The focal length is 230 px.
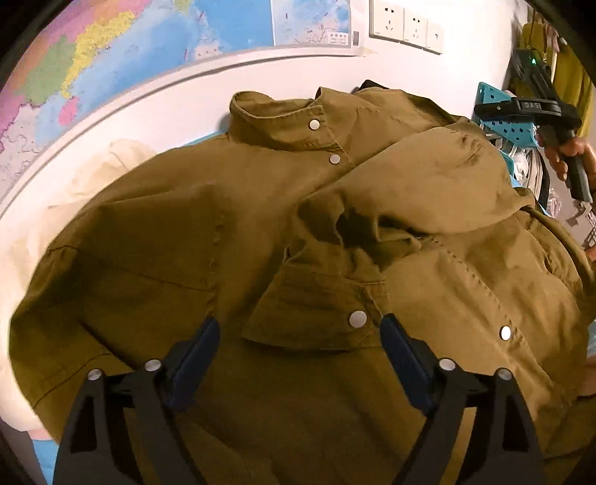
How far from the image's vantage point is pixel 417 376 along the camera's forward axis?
67 mm

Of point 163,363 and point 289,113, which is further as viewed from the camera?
point 289,113

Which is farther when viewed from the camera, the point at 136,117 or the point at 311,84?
the point at 311,84

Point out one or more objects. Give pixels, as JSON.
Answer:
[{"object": "sleeve cuff", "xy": [320, 309]}]

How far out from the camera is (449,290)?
0.534ft

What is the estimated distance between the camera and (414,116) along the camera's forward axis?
0.842 ft

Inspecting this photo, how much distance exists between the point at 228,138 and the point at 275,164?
7.3cm

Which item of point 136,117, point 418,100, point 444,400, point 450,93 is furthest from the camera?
point 450,93

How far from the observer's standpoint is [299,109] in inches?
8.72

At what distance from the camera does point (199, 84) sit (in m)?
0.210

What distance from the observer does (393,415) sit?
11.3 centimetres

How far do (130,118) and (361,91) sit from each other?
32.7cm

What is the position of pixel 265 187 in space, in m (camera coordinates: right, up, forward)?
(-0.030, 0.061, 0.205)

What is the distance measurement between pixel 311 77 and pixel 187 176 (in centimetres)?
24.8

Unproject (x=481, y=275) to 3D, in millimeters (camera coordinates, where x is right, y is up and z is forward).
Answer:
(173, -21, 166)

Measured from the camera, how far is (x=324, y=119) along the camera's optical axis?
0.233m

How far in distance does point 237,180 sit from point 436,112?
323 millimetres

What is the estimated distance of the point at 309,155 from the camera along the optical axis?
240mm
